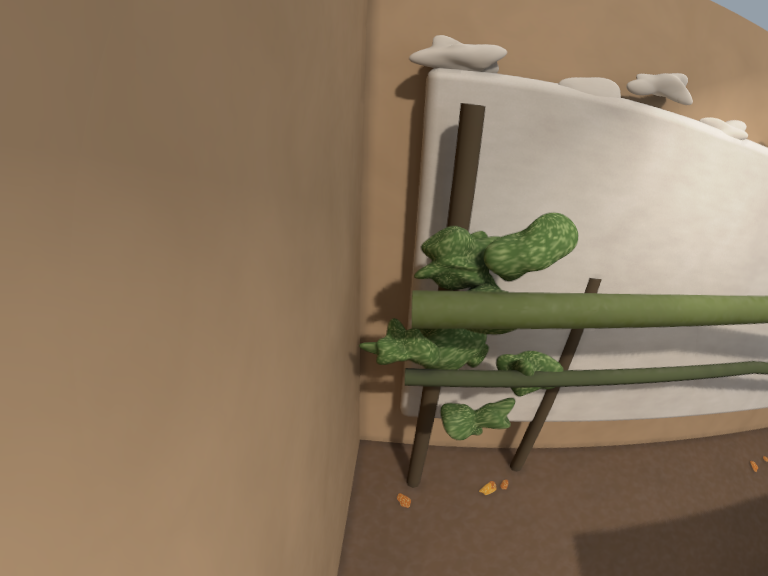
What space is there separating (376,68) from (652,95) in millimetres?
985

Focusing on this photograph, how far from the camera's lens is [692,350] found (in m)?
1.455

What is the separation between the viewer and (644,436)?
1944mm

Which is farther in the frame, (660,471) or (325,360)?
(660,471)

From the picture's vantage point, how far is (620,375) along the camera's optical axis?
46.08 inches

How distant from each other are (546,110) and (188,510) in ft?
4.146

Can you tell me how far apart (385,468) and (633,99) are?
6.497 feet

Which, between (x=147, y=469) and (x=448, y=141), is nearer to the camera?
(x=147, y=469)

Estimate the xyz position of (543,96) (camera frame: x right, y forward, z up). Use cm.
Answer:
(48.1, 104.5, 57.7)

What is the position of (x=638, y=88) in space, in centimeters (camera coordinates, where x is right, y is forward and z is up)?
(81.6, 98.9, 64.0)

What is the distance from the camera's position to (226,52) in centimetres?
30.7

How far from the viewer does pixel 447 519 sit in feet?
5.415

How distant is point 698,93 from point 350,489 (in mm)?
2265

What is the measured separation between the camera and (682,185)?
1112 millimetres

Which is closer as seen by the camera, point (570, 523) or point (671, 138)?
point (671, 138)

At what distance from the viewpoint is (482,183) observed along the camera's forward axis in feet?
3.955

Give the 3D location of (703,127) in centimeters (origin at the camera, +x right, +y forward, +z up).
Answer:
(111.4, 100.1, 55.9)

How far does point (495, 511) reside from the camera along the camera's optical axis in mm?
1680

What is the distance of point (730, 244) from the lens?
1186mm

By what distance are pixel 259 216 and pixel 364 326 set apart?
125.0cm

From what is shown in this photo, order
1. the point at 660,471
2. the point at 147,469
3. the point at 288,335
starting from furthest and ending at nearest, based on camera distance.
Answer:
the point at 660,471
the point at 288,335
the point at 147,469

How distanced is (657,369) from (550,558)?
1007mm

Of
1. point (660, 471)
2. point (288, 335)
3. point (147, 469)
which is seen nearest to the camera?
point (147, 469)
